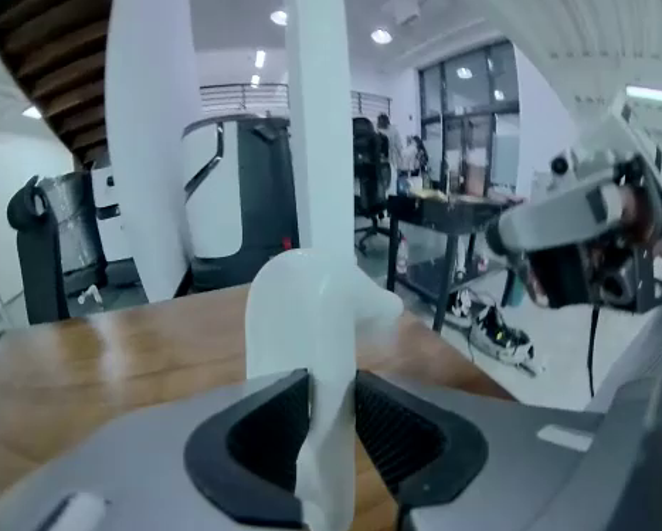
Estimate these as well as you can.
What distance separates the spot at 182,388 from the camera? ~21.7 cm
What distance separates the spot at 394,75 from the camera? ~588.8 cm
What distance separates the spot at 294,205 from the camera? ~130.5 cm
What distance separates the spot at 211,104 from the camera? ~491.5 cm
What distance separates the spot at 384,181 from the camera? ~183.3 cm
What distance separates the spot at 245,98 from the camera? ~508.7 cm
